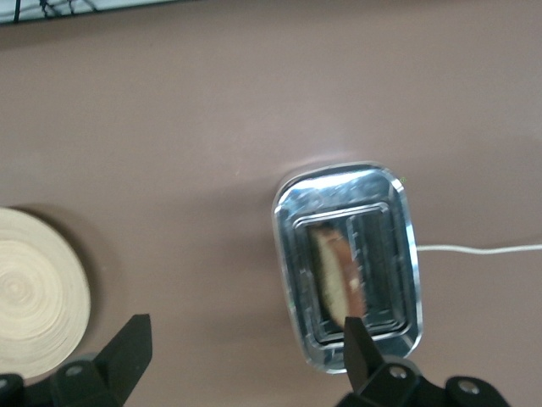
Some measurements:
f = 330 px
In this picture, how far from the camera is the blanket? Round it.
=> I can't tell, because I don't see any blanket.
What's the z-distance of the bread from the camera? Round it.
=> Measured from the camera, the bread is 38 cm away.
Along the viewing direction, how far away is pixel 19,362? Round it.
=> The distance from the camera to pixel 19,362 is 61 cm.
